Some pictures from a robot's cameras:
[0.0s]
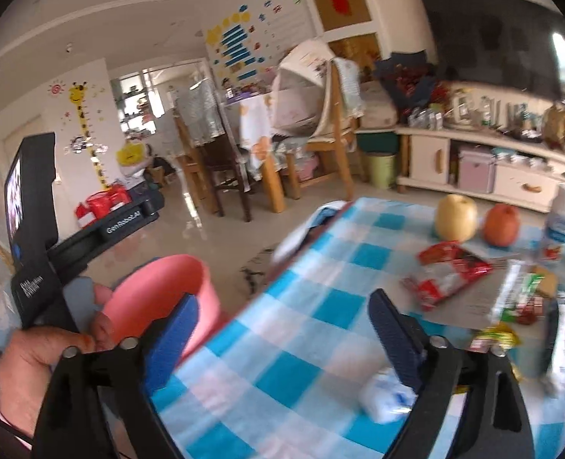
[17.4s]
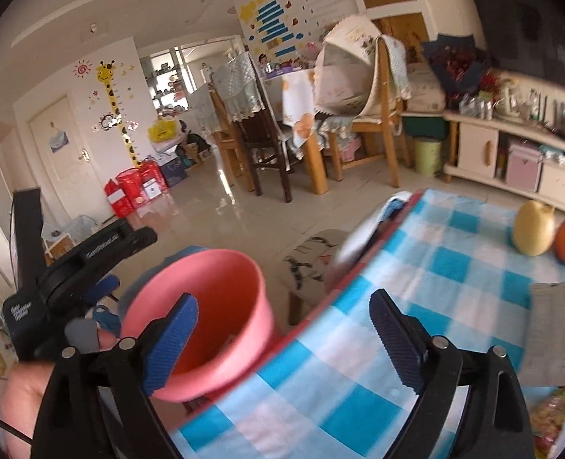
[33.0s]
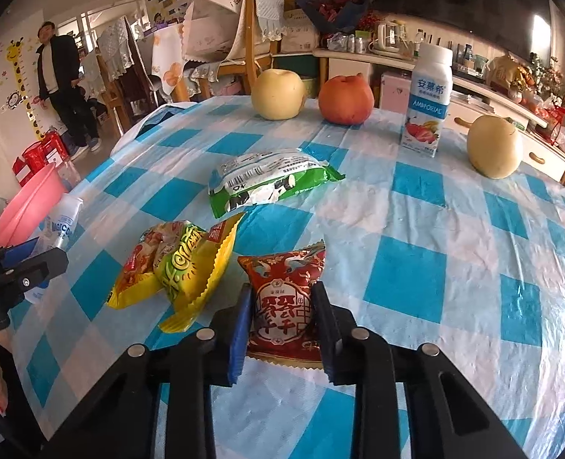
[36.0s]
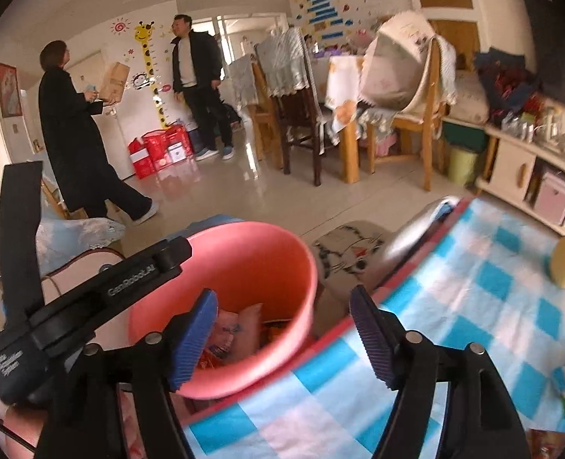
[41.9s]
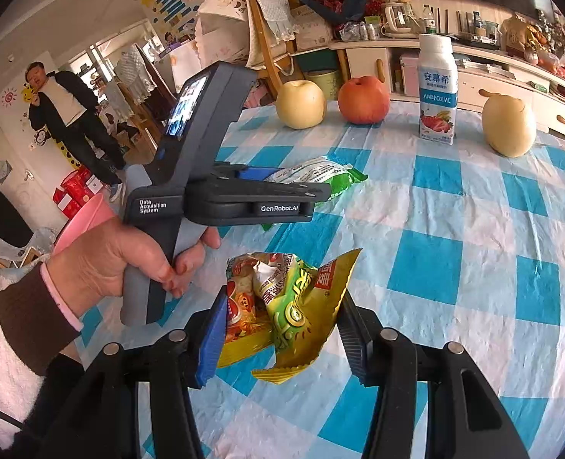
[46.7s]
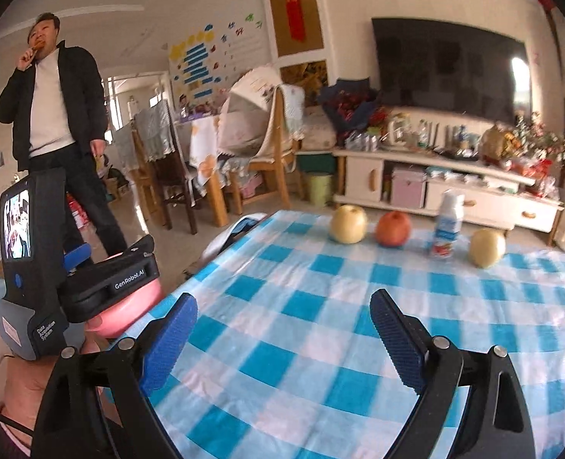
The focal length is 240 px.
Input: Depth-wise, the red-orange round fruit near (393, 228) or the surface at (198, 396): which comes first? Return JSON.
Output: {"value": "surface at (198, 396)"}
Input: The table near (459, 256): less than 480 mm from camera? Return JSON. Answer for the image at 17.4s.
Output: {"value": true}
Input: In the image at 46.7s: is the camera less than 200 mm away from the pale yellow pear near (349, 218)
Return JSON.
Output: {"value": false}
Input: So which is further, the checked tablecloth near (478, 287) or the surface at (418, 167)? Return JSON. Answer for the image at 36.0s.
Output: {"value": "surface at (418, 167)"}
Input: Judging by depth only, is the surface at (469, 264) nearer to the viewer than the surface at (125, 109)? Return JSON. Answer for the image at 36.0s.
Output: {"value": true}
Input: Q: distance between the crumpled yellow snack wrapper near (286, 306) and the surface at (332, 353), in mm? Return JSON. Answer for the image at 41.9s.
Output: {"value_mm": 64}
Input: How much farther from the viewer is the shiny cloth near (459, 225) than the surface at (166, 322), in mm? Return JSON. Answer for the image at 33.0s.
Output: {"value_mm": 51}
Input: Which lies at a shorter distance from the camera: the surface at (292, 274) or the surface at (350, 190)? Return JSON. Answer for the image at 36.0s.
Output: {"value": "surface at (292, 274)"}
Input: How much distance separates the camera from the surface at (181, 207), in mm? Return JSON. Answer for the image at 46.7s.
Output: {"value_mm": 2123}
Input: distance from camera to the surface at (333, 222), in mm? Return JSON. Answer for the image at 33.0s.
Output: {"value_mm": 176}
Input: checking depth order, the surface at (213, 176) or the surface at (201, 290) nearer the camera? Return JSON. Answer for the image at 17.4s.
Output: {"value": "surface at (201, 290)"}
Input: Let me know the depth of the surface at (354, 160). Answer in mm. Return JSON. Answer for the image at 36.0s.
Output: {"value_mm": 1314}
